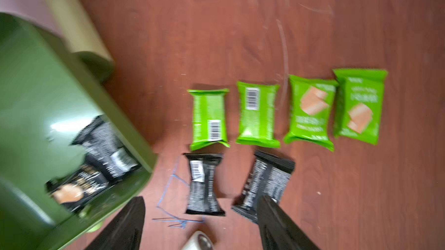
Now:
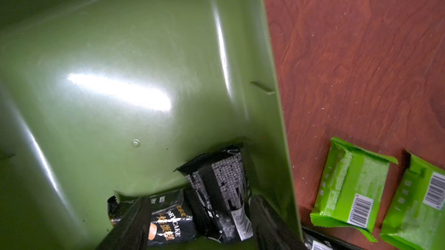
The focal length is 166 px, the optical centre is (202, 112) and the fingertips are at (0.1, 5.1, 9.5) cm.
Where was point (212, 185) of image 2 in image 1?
[96, 144]
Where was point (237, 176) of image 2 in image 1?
[110, 132]
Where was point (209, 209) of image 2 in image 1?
[102, 161]
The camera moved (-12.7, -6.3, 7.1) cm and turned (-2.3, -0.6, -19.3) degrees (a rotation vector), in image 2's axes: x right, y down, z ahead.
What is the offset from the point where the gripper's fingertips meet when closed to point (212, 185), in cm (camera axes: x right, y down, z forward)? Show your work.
Match in image 1: (96, 144)
Lens distortion: small
Without the rotation = (96, 144) rotated by (2.3, 0.6, 19.3) degrees = (95, 101)
Disparity in x = 95 − 212 = -117 px
Pixels from centre = 95 − 202 = -107 px
Depth = (focal length × move right − pixels from centre × move ahead) ÷ disparity = (166 × (-12.7) − (-107) × 7.1) ÷ (-117) = (-2108.2 − (-759.7)) ÷ (-117) = -1348.5 ÷ (-117) = 11.5 cm
Right of the camera ≈ 0.7 cm
Down from the camera ≈ 4.7 cm
Offset = (right, down, depth) − fingertips = (0.7, 4.7, 11.5) − (0.1, 5.1, 9.5) = (0.6, -0.4, 2.0) cm
Would closing now pinch that exact spot? no
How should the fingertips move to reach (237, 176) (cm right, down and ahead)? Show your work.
Match in image 1: (110, 132)
Lens distortion: small
Without the rotation = (110, 132) rotated by (2.3, 0.6, 19.3) degrees = (112, 94)
Disparity in x = 112 − 237 = -125 px
Pixels from centre = 112 − 202 = -90 px
Depth = (focal length × move right − pixels from centre × move ahead) ÷ disparity = (166 × (-12.7) − (-90) × 7.1) ÷ (-125) = (-2108.2 − (-639)) ÷ (-125) = -1469.2 ÷ (-125) = 11.8 cm
Right of the camera ≈ 2.5 cm
Down from the camera ≈ 4.2 cm
Offset = (right, down, depth) − fingertips = (2.5, 4.2, 11.8) − (0.1, 5.1, 9.5) = (2.4, -0.9, 2.3) cm
Would closing now pinch that exact spot? no
